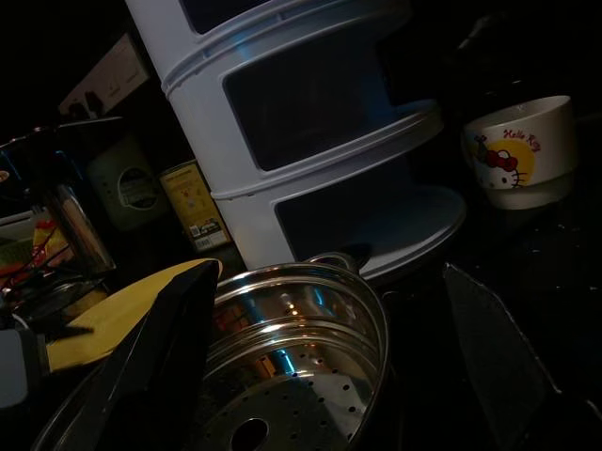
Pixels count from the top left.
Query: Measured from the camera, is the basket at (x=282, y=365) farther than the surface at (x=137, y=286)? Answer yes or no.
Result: No.
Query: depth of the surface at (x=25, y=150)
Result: Depth: 49.7 cm.
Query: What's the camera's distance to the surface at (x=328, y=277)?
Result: The camera is 21.0 cm from the surface at (x=328, y=277).
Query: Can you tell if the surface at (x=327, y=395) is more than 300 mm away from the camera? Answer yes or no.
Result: No.
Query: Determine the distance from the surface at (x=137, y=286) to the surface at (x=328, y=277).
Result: I'd say 32.6 cm.
